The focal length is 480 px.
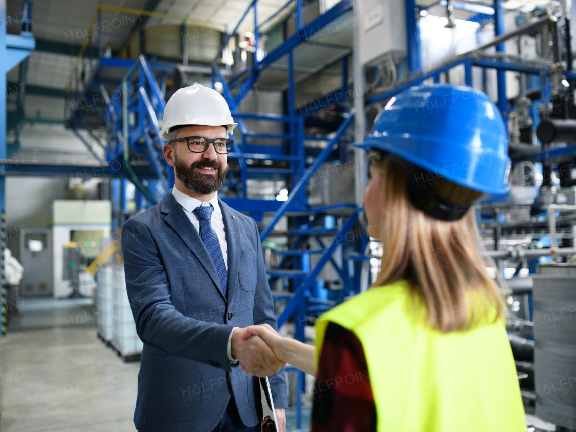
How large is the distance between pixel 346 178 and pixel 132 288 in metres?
4.89

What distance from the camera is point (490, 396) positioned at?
0.99 meters

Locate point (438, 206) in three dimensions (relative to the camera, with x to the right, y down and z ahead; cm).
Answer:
(30, -2, 96)

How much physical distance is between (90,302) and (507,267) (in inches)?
604

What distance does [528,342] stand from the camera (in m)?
5.32

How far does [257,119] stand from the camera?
765 cm

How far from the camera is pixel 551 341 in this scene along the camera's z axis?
3349mm

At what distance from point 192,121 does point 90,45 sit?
1185 centimetres

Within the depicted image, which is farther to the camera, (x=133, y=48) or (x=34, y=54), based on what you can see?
(x=34, y=54)

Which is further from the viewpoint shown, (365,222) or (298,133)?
(298,133)

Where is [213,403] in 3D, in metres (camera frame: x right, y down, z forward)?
(-0.30, 0.74, 1.91)

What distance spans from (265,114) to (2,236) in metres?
6.35

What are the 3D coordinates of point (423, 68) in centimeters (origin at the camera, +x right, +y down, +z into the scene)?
(181, -198, 644)

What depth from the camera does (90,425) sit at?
18.1ft

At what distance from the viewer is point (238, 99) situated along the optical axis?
28.5 ft

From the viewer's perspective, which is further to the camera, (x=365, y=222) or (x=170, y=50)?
(x=170, y=50)

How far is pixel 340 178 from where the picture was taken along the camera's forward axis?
262 inches

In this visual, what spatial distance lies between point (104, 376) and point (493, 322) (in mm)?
7550

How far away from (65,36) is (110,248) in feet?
24.4

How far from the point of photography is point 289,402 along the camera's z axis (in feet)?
19.2

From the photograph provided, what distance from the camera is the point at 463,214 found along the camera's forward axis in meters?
1.00

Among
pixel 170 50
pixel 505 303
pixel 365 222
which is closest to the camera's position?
pixel 505 303

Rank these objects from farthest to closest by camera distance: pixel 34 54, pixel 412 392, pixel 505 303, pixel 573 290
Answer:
pixel 34 54 → pixel 573 290 → pixel 505 303 → pixel 412 392
